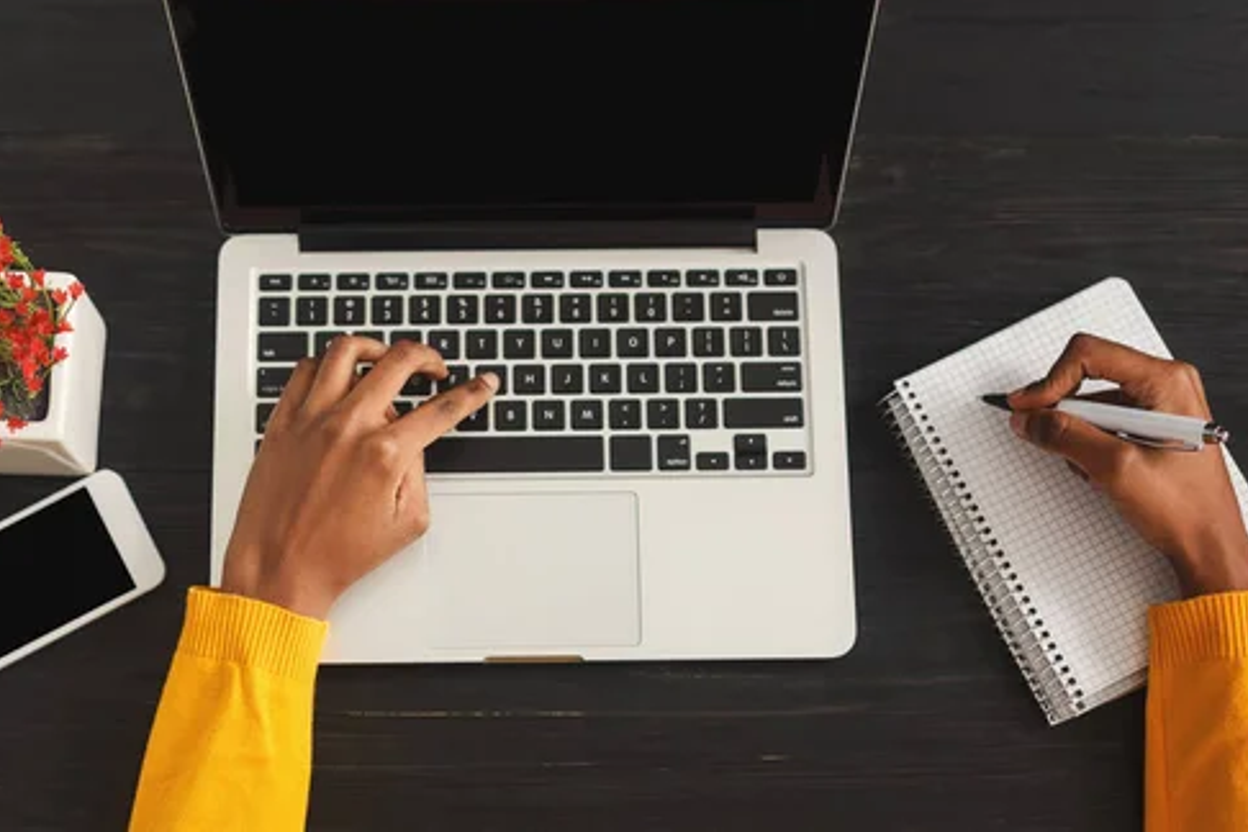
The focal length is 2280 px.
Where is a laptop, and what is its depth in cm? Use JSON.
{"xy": [553, 281], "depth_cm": 111.8}
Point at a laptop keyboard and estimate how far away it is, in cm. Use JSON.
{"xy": [573, 360], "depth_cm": 110.9}
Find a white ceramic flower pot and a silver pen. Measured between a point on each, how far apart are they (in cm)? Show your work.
White ceramic flower pot: pixel (37, 437), depth: about 106.4 cm
Silver pen: pixel (1138, 424), depth: about 105.7 cm
Difference across the image: about 51.2 cm
Depth difference = 106.4 - 105.7 = 0.7 cm
Total distance = sqrt(difference across the image^2 + depth difference^2) = sqrt(51.2^2 + 0.7^2) = 51.2 cm
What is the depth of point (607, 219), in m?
1.114
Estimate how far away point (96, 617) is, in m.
1.100
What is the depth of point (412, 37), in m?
1.037
